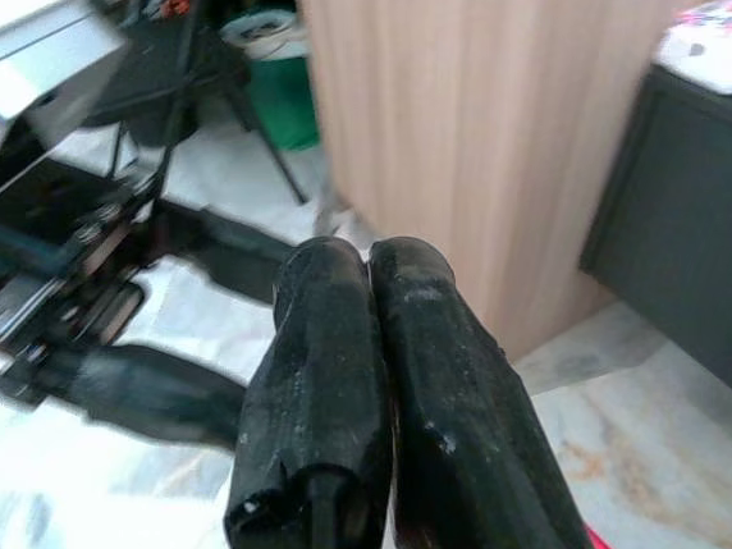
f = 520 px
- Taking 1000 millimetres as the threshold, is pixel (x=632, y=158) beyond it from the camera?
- No.
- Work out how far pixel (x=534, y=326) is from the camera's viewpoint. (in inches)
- It's 35.8 inches away.
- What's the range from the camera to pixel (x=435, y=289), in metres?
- 0.074 metres or so.
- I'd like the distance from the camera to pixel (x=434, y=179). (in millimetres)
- Maybe 780 millimetres.
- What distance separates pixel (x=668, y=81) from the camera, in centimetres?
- Around 56.3 centimetres.
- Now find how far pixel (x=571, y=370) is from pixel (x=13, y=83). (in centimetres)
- Estimated: 100.4 centimetres.
